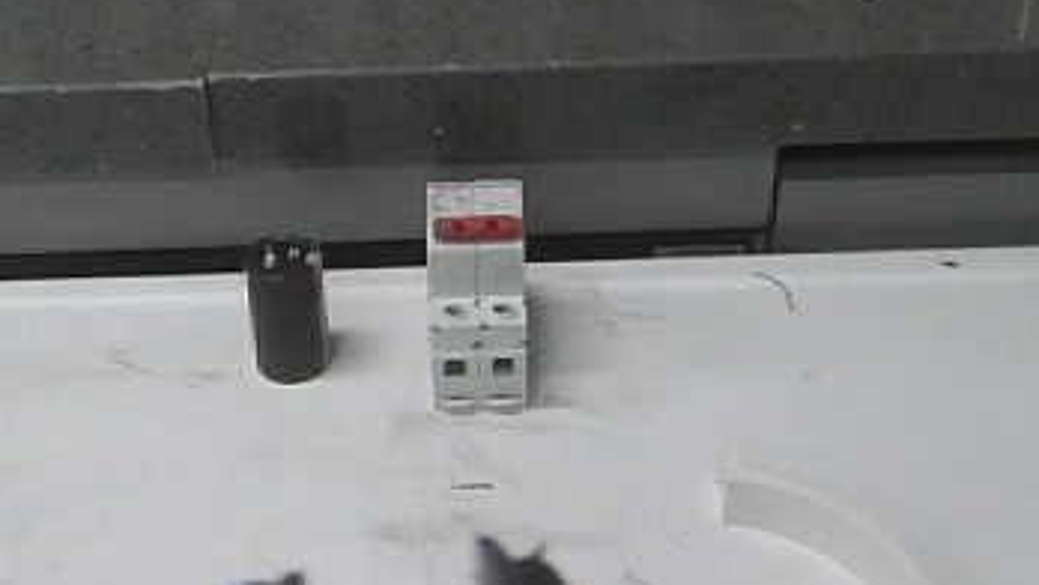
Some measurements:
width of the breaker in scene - 3.5 centimetres.
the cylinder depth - 54.4 centimetres.
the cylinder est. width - 2.8 centimetres.
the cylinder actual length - 5.9 centimetres.
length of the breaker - 8.5 centimetres.
